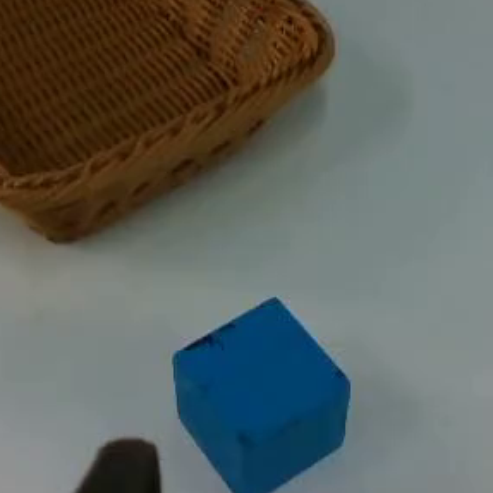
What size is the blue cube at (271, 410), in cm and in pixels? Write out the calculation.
Real size ≈ 6.8 cm
Opposite edges: (217, 329), (309, 467)
Apparent size = sqrt((309 - 217)^2 + (467 - 329)^2) = 166 px
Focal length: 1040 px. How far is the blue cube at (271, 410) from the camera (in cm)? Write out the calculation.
Depth = focal length * real size / apparent size = 1040 * 6.8 / 166 = 42.6 cm
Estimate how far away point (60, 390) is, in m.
0.45
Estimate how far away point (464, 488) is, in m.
0.42
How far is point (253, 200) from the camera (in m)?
0.52
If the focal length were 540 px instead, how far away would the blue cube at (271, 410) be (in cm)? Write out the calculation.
Depth = focal length * real size / apparent size = 540 * 6.8 / 166 = 22.1 cm
